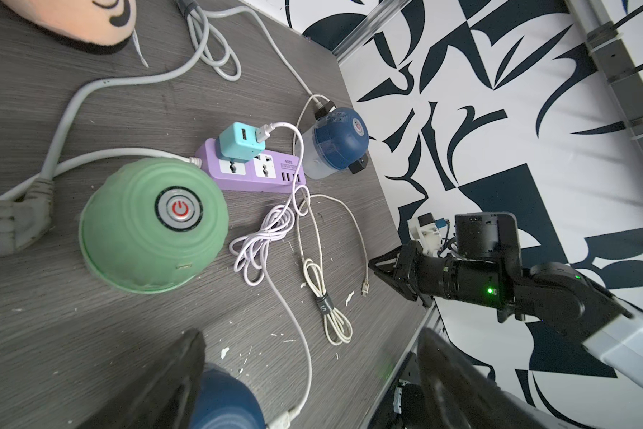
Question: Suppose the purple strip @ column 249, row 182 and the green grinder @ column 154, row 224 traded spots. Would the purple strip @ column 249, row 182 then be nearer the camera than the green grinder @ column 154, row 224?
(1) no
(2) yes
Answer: 2

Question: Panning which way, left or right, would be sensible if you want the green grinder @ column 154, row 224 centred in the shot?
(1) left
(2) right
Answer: 1

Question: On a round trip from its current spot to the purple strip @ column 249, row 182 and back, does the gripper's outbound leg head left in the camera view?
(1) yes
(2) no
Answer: 1

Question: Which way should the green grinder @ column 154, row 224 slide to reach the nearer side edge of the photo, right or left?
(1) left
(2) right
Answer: 1

